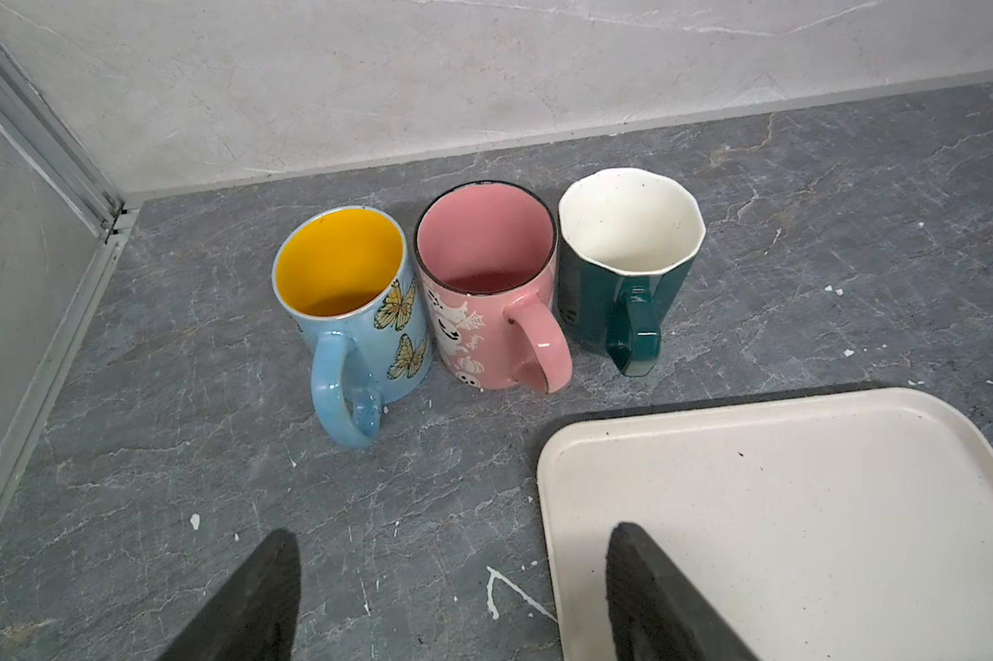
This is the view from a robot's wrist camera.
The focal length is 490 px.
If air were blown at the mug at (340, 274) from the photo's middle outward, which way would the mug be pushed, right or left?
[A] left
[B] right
[A]
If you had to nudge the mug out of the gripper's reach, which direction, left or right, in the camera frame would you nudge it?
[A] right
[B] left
[B]
